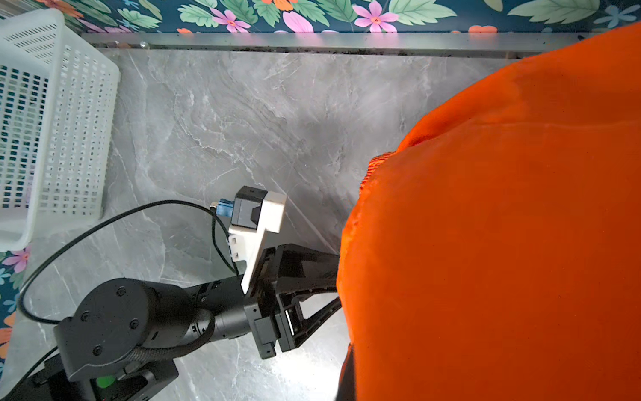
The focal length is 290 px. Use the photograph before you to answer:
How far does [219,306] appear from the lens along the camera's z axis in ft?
1.007

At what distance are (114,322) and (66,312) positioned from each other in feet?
1.632

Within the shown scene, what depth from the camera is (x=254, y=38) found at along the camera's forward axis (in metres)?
0.478

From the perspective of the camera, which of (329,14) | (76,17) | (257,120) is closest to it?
(329,14)

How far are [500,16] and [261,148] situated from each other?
340 mm

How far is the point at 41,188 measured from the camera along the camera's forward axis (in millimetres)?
497

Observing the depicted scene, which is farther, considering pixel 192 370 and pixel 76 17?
pixel 76 17

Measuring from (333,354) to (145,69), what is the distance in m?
0.561

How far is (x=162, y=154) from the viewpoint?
1.760 feet

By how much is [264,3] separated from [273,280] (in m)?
0.339

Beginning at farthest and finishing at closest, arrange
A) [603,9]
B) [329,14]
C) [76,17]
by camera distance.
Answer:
1. [76,17]
2. [329,14]
3. [603,9]

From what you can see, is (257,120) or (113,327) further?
(257,120)

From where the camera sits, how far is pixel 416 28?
34.3 cm

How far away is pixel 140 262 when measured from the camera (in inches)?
21.26

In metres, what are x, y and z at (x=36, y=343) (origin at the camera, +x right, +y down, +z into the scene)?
(-0.530, 0.253, 0.660)

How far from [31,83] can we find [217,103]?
0.443 metres

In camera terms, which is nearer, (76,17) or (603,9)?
(603,9)

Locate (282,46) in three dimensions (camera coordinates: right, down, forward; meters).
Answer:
(-0.053, -0.221, 0.448)

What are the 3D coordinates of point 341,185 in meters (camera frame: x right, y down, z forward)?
(0.031, -0.018, 0.370)

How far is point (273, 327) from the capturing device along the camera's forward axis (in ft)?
0.932

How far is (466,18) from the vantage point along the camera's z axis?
299 millimetres

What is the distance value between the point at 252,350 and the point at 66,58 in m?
0.506

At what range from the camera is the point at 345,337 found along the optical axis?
35.3cm
